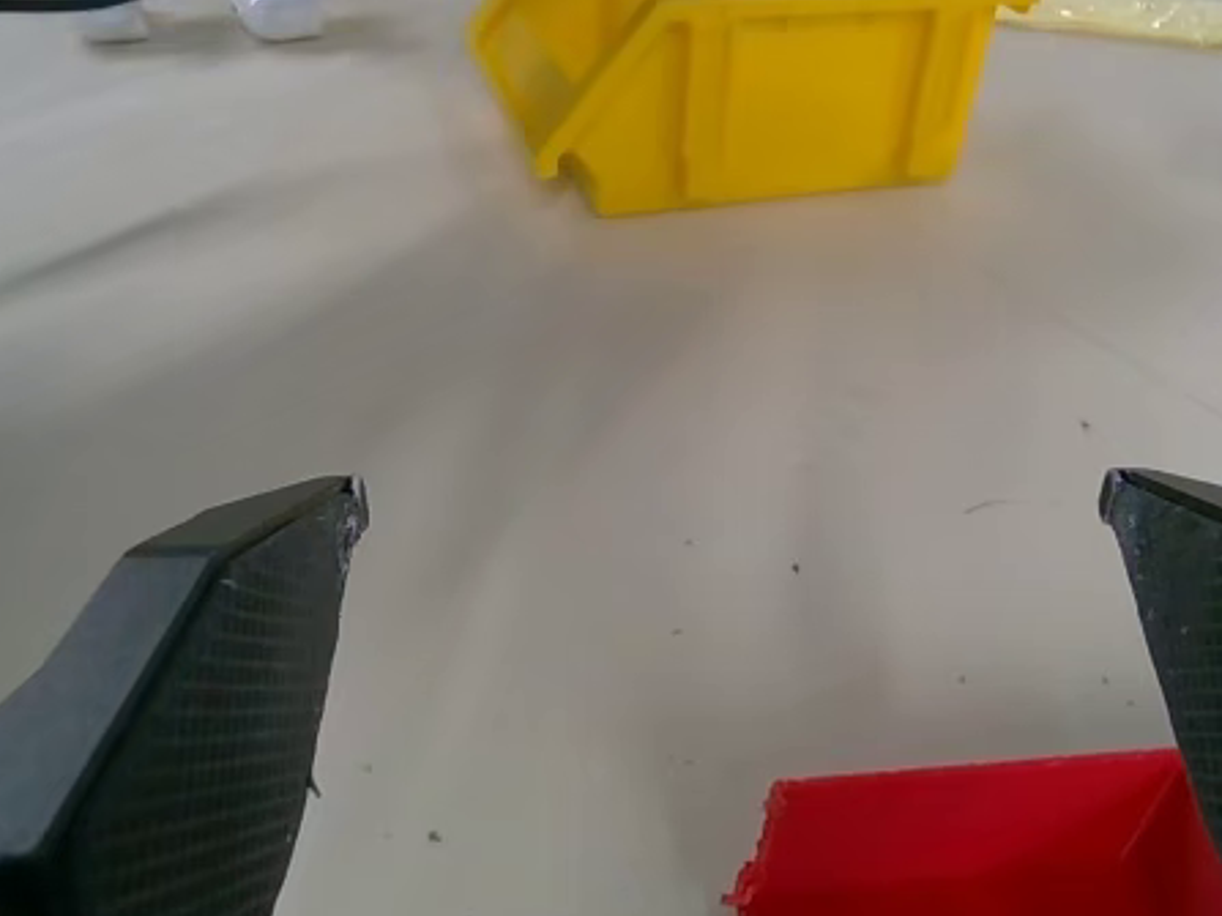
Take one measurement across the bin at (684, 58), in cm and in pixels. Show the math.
True span ≈ 18.0 cm
Endpoints: (491, 81), (994, 23)
Span in pixels = √((994 − 491)² + (81 − 23)²) = 506 px
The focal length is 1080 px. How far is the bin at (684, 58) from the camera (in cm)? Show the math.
Distance = focal length × true span / span in pixels = 1080 × 18.0 / 506 = 38.4 cm
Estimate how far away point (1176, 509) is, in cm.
9.1
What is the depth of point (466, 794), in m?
0.206
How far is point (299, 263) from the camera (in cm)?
34.9
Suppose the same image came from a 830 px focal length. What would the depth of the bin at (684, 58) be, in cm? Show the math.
Distance = focal length × true span / span in pixels = 830 × 18.0 / 506 = 29.5 cm
